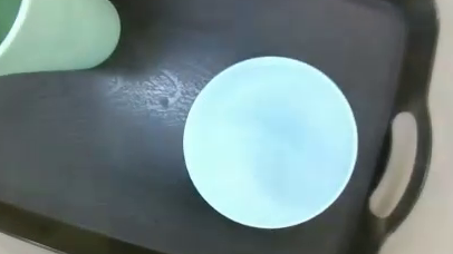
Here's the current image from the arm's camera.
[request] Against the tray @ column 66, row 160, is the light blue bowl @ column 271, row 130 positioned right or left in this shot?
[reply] right
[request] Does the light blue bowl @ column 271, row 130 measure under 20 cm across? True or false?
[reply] True.
